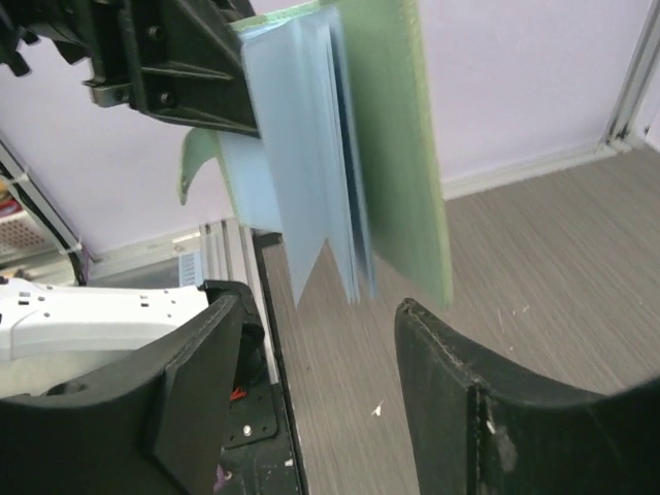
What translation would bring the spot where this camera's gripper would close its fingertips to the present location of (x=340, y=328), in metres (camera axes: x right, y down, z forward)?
(0.020, 0.092, 0.470)

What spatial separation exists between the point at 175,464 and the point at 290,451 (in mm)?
480

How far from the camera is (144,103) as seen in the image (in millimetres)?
215

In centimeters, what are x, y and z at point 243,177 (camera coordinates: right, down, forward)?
(-4.5, -3.6, 23.3)

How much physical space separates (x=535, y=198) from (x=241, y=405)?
0.564 metres

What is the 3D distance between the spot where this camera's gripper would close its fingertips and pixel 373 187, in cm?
4.5

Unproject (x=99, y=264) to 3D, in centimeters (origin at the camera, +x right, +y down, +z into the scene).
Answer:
(-40.4, 3.0, 77.2)

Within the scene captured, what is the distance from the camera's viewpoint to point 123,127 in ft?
2.106

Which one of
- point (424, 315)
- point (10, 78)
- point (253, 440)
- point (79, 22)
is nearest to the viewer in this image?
point (424, 315)

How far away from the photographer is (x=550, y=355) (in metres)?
0.551

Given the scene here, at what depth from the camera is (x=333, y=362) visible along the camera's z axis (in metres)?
0.585

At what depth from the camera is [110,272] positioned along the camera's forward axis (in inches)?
29.63

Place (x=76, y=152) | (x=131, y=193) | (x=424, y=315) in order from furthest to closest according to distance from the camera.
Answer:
(x=131, y=193) → (x=76, y=152) → (x=424, y=315)

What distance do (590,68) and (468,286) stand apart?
45.0 centimetres

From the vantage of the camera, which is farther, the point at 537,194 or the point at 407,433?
the point at 537,194

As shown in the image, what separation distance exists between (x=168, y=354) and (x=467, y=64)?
728 mm

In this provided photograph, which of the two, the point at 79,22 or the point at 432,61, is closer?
the point at 79,22

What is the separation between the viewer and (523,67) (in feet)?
2.389

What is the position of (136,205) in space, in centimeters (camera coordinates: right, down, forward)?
(-32.4, -7.0, 74.1)

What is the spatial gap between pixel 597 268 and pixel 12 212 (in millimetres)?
910

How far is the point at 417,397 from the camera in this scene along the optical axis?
10.0 cm

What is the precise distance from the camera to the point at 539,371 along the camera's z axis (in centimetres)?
53.9

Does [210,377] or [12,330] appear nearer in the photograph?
[210,377]

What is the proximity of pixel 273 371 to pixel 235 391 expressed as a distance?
0.055 metres

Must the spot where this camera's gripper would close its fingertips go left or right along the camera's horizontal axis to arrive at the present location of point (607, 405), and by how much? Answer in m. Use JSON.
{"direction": "right", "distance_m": 0.030}

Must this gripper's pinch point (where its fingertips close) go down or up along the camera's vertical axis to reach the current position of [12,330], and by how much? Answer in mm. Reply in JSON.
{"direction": "down", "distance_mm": 52}

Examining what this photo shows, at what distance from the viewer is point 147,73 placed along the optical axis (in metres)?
0.209
